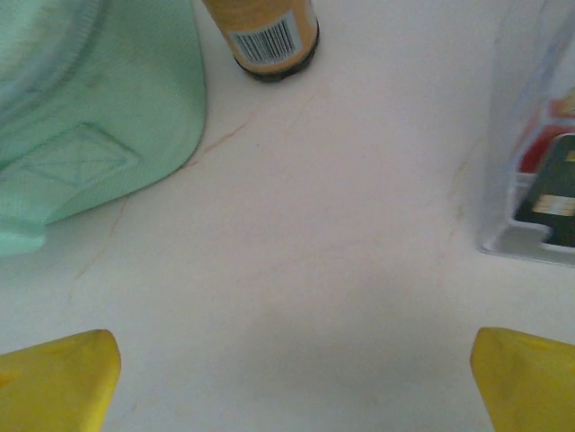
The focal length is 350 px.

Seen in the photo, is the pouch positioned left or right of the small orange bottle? left
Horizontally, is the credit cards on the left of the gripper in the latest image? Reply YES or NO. NO
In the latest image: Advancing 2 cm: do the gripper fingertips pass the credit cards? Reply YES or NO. NO
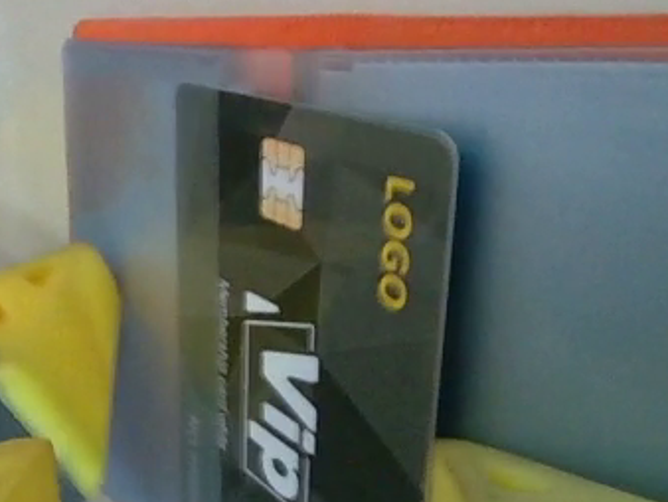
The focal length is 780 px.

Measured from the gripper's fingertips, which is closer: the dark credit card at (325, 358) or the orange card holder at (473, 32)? the dark credit card
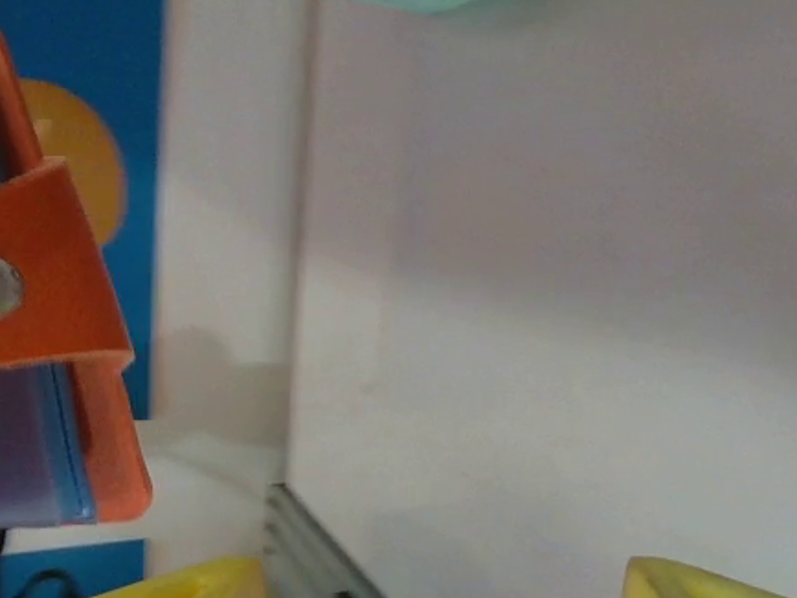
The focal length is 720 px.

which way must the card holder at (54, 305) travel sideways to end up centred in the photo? right
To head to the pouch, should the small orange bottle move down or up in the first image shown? down
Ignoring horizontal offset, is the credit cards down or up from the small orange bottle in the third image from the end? down
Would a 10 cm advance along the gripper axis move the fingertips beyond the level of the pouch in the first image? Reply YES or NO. YES
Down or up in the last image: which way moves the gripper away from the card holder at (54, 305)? down
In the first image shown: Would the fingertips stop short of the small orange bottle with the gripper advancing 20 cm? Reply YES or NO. NO
